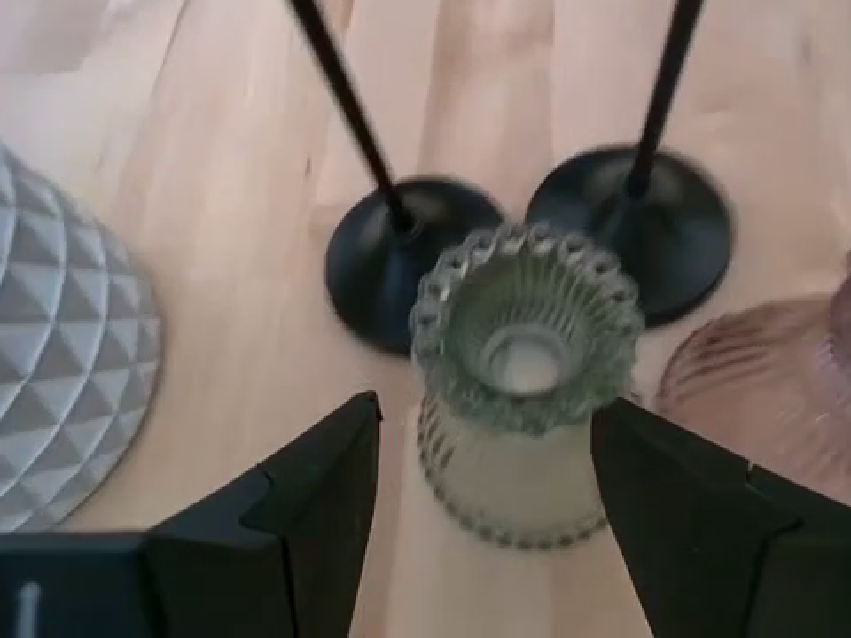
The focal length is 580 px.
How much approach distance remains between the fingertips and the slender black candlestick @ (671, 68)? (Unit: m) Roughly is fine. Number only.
0.04

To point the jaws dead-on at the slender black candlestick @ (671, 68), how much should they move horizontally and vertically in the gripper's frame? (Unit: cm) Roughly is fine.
right: 4, then up: 7

